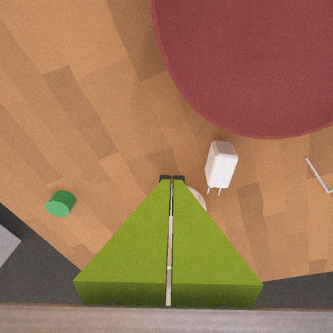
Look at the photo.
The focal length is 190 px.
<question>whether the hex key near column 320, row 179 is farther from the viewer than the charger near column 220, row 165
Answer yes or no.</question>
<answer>yes</answer>
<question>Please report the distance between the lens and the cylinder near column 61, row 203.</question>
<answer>9.8in</answer>
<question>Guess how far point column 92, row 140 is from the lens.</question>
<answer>8.6in</answer>
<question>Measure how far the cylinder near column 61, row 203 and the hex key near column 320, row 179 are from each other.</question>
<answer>12.8in</answer>
